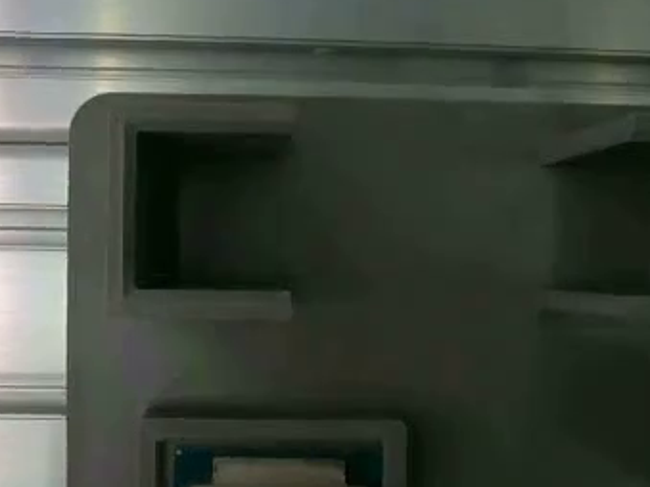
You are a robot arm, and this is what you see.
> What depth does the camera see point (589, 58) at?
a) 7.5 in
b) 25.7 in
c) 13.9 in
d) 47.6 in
a
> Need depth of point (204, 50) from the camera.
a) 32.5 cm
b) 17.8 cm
b
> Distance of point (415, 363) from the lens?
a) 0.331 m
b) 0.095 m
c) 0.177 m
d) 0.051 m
c
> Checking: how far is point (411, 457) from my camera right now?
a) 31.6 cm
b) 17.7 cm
b
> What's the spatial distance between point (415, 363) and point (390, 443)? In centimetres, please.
2.1 cm.
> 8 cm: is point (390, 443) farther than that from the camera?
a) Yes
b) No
a
